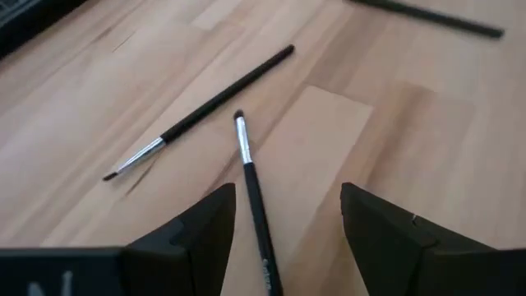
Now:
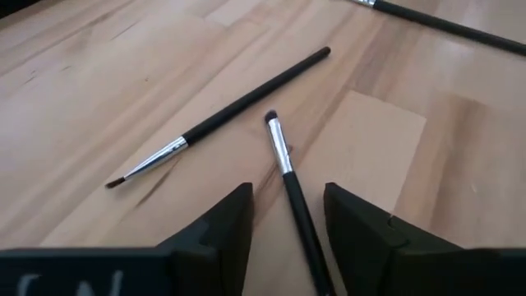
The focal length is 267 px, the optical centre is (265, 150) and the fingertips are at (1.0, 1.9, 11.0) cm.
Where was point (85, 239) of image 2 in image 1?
[87, 224]
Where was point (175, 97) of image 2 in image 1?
[159, 101]
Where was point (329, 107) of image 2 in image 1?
[286, 103]
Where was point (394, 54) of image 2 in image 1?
[355, 45]
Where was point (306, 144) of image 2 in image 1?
[263, 138]
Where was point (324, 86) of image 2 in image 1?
[285, 83]
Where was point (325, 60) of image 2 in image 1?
[288, 58]
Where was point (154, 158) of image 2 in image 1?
[139, 156]
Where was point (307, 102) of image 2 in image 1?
[269, 99]
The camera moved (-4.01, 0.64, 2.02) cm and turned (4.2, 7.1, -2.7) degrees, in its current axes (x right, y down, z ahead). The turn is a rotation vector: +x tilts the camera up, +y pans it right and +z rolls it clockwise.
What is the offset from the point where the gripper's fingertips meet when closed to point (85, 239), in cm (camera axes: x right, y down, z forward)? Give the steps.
Match in image 1: (87, 224)
Lens distortion: small
Without the rotation = (87, 224) rotated by (-4.2, -7.1, 2.7) degrees = (25, 244)
Parallax in x = 25 - 85 = -60 px
Pixels from centre = 25 - 265 = -240 px
Depth = (focal length · move right - pixels from centre · move ahead) / parallax = (267 · (-4.01) - (-240) · 2.02) / (-60) = (-1070.67 - (-484.8)) / (-60) = -585.87 / (-60) = 9.8 cm
Right of the camera = (x - centre x) · depth / focal length = (85 - 265) · 9.8 / 267 = -6.6 cm
Down from the camera = (y - centre y) · depth / focal length = (239 - 150) · 9.8 / 267 = 3.3 cm
Offset = (right, down, depth) - fingertips = (-6.6, 3.3, 9.8) - (1.0, 1.9, 11.0) = (-7.6, 1.4, -1.2) cm
Would the fingertips close on that exact spot? no
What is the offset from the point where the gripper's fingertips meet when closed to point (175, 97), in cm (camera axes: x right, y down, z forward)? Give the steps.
Match in image 1: (159, 101)
Lens distortion: small
Without the rotation = (159, 101) rotated by (-4.2, -7.1, 2.7) degrees = (122, 113)
Parallax in x = 122 - 175 = -53 px
Pixels from centre = 122 - 265 = -143 px
Depth = (focal length · move right - pixels from centre · move ahead) / parallax = (267 · (-4.01) - (-143) · 2.02) / (-53) = (-1070.67 - (-288.86)) / (-53) = -781.81 / (-53) = 14.8 cm
Right of the camera = (x - centre x) · depth / focal length = (175 - 265) · 14.8 / 267 = -5.0 cm
Down from the camera = (y - centre y) · depth / focal length = (97 - 150) · 14.8 / 267 = -2.9 cm
Offset = (right, down, depth) - fingertips = (-5.0, -2.9, 14.8) - (1.0, 1.9, 11.0) = (-6.0, -4.8, 3.8) cm
Would the fingertips close on that exact spot? no
